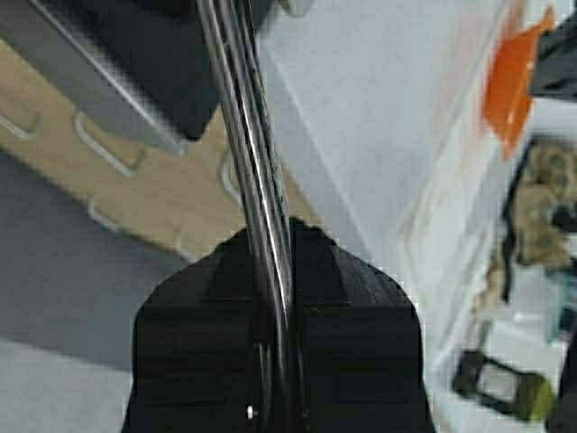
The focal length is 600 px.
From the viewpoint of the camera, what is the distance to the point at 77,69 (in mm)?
197

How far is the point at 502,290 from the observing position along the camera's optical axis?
140.7 centimetres

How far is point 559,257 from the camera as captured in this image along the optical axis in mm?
1468

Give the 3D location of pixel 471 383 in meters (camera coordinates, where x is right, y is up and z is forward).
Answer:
(0.464, -0.373, 1.505)

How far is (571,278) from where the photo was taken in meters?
1.494

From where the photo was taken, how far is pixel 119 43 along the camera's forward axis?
0.619 feet

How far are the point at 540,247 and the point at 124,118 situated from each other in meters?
1.426

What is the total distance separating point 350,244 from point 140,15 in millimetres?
355

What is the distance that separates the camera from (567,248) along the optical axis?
58.14 inches

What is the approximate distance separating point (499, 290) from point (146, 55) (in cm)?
133.8

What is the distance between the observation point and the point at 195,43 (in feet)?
0.725

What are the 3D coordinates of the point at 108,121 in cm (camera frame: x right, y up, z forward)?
(-7.3, 4.7, 24.1)

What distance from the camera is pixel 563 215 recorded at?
1.534 m

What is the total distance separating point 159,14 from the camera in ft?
0.655

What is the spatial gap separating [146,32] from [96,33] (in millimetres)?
21

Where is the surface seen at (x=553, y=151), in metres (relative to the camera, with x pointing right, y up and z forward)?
(0.631, 0.204, 1.416)
